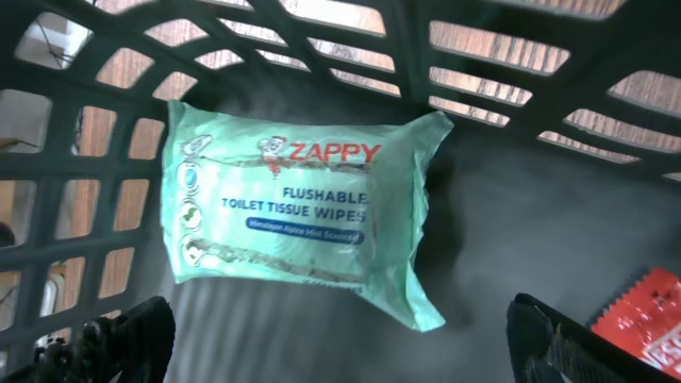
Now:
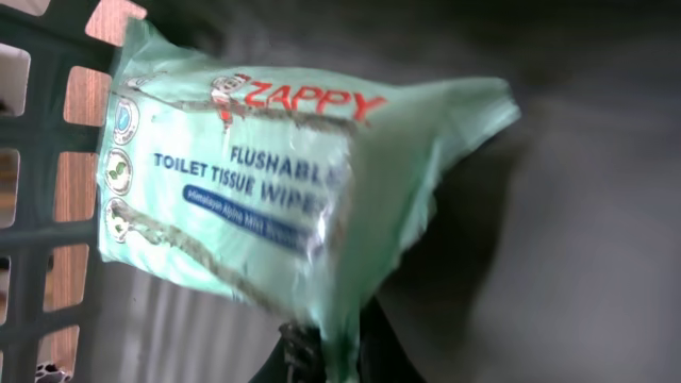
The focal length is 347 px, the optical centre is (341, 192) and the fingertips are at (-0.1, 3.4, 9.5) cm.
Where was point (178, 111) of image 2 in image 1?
[235, 167]
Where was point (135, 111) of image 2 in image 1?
[200, 170]
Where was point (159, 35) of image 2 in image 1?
[194, 109]
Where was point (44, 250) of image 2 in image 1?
[105, 252]
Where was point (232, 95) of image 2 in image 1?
[279, 154]
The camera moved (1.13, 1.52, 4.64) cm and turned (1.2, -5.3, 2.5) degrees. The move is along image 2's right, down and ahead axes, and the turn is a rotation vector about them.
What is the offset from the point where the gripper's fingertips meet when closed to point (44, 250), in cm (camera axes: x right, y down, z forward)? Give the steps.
Match in image 1: (105, 252)
Lens distortion: small
With the camera's turn undone = (105, 252) rotated by (-1.2, 5.3, -2.5) degrees = (151, 265)
Parallax in x = 151 − 44 = 107 px
Pixels from centre = 151 − 341 = -190 px
Depth = (focal length × move right − pixels from centre × move ahead) ÷ parallax = (347 × 1.13 − (-190) × 4.64) ÷ 107 = (392.11 − (-881.6)) ÷ 107 = 1273.71 ÷ 107 = 11.9 cm
Right of the camera ≈ -10.4 cm
Down from the camera ≈ 2.0 cm
From the fingertips = (right, down, depth) − fingertips = (-10.4, 2.0, 11.9) − (-0.1, 3.4, 9.5) = (-10.3, -1.4, 2.4) cm
Would closing now pinch that exact spot? no
